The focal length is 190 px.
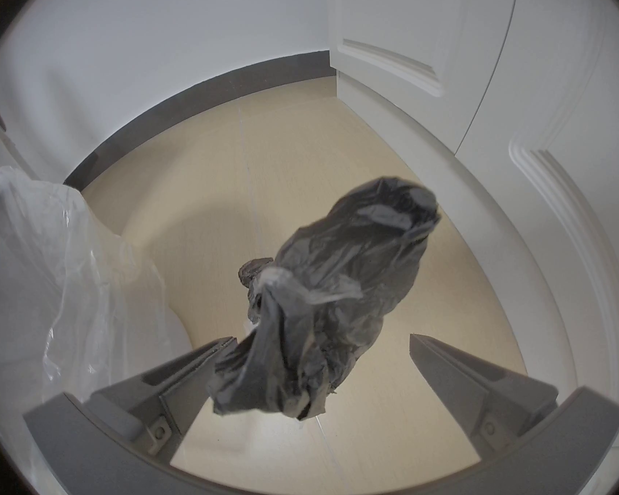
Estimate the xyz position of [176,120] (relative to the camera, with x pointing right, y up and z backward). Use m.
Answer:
(-0.459, 0.425, -0.485)

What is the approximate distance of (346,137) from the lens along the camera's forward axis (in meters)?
0.332

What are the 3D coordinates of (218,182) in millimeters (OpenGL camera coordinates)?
(-165, 117, -313)

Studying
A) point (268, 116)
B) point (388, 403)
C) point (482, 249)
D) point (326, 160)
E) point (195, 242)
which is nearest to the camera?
point (388, 403)

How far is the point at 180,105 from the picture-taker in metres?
0.449

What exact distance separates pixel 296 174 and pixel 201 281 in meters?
0.216

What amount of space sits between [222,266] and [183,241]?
0.092m

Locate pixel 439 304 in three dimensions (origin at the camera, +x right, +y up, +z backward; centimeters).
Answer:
(14.9, -6.6, -18.3)

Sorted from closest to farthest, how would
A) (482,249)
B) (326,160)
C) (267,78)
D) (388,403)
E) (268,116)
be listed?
1. (388,403)
2. (482,249)
3. (326,160)
4. (268,116)
5. (267,78)

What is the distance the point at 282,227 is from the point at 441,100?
9.96 inches

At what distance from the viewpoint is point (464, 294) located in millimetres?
182

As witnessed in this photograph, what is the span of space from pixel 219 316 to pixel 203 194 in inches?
8.54

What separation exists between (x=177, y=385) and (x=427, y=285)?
0.235m

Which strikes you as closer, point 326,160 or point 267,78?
point 326,160

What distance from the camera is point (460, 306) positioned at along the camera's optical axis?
177 millimetres

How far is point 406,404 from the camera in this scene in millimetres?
142

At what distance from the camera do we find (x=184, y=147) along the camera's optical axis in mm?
401

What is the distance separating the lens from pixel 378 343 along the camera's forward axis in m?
0.179

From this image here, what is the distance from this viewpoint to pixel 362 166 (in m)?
0.290

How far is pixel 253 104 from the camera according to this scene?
0.461 metres

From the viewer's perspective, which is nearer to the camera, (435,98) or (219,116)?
(435,98)

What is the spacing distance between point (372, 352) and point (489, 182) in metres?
0.215

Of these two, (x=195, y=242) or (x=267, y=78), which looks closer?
(x=195, y=242)
